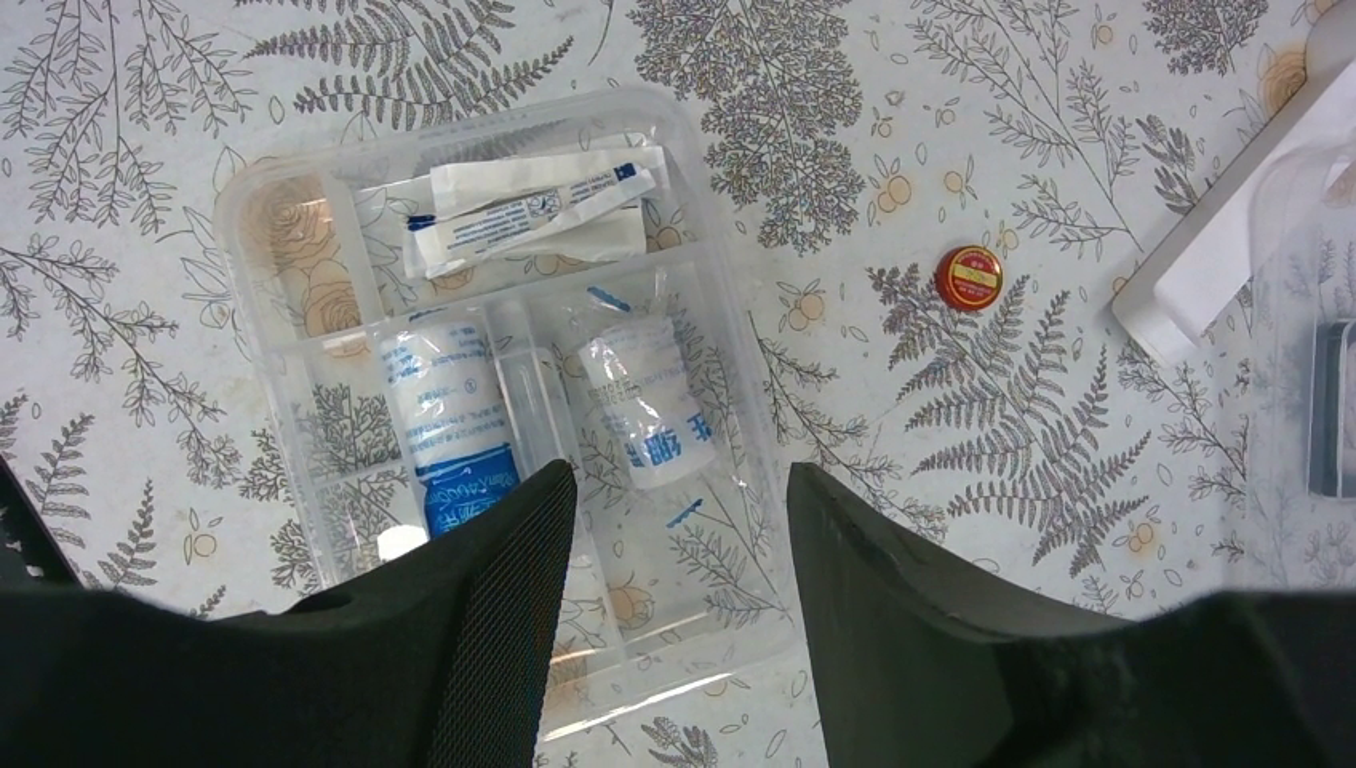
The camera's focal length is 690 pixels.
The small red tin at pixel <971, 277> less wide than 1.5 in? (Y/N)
Y
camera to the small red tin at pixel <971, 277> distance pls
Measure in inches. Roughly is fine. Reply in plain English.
The depth of the small red tin at pixel <971, 277> is 11 in.
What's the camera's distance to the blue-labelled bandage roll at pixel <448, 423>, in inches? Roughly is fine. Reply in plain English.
The blue-labelled bandage roll at pixel <448, 423> appears at a camera distance of 8 in.
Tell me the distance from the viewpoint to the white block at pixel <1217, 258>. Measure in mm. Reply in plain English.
In this image, the depth of the white block at pixel <1217, 258> is roughly 278 mm.
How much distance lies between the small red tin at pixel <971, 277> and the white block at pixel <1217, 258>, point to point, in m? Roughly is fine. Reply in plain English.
Straight-line distance, the small red tin at pixel <971, 277> to the white block at pixel <1217, 258>: 0.10 m.
